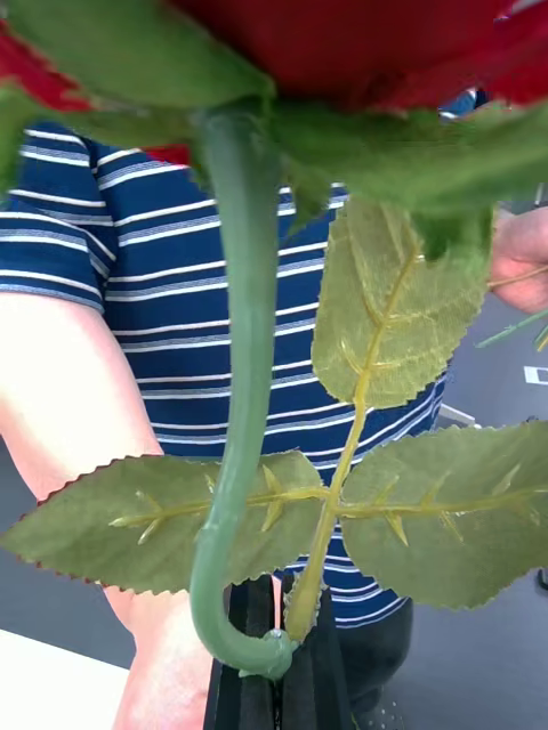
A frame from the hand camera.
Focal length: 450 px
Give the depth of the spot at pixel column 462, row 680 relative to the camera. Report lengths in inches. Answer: 41.2 inches
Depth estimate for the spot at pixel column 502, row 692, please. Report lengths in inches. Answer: 40.2 inches
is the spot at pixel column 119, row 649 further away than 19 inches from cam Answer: yes
